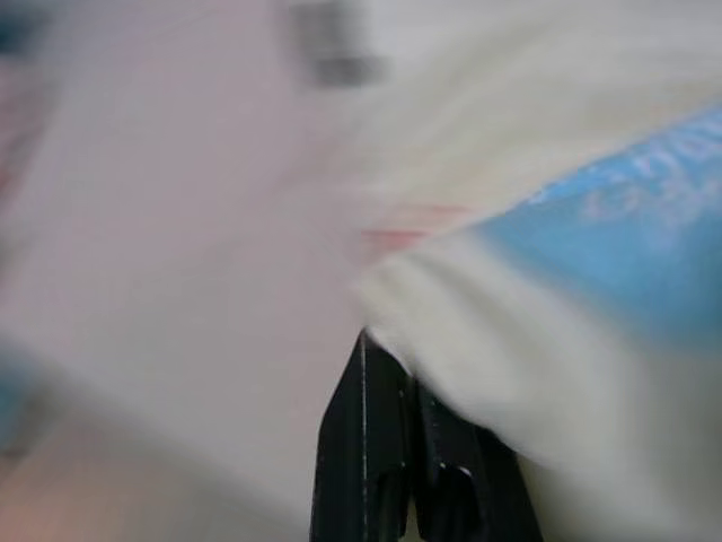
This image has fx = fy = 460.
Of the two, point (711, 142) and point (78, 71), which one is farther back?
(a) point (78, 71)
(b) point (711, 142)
a
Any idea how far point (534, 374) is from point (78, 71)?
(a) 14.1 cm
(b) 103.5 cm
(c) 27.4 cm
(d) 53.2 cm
b
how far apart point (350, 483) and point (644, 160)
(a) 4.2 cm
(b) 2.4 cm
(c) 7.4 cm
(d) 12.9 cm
c
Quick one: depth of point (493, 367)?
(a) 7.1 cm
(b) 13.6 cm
a
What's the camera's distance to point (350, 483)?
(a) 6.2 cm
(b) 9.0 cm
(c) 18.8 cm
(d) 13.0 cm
a
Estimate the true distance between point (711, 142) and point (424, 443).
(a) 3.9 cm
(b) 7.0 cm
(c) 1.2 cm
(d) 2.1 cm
b
